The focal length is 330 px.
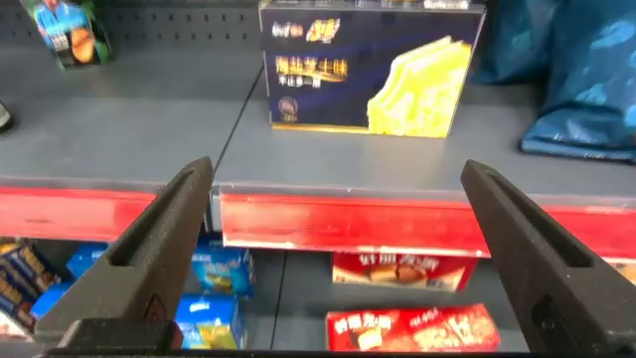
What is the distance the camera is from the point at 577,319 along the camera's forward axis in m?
0.067

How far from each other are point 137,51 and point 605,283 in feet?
1.861

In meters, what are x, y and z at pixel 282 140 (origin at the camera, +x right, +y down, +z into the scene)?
(-0.031, -0.035, 0.297)

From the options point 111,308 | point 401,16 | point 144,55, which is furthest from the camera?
point 144,55

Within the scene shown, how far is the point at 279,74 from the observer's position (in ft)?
0.912

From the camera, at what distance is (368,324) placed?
1.586 ft

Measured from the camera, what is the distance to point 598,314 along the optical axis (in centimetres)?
6.3

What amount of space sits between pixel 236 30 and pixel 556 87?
413 mm

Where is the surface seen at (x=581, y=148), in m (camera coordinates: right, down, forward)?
(0.215, -0.024, 0.258)

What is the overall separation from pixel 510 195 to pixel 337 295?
56.2 centimetres

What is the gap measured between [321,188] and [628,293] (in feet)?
0.620

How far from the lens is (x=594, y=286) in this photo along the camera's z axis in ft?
0.227

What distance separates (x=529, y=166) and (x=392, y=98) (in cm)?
12.5

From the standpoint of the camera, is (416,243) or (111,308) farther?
(416,243)

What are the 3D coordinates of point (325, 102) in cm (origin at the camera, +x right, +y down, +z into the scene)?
(0.8, -6.8, 28.9)

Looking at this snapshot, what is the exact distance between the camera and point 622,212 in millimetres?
228

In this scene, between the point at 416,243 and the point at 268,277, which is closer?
the point at 416,243

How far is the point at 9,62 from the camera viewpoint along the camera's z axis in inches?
17.72

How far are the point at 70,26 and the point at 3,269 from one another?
0.408m

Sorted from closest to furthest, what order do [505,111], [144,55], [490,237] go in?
[490,237] → [505,111] → [144,55]

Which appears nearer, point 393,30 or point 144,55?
point 393,30

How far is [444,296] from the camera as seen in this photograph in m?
0.613

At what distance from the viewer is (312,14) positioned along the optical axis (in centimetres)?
24.6
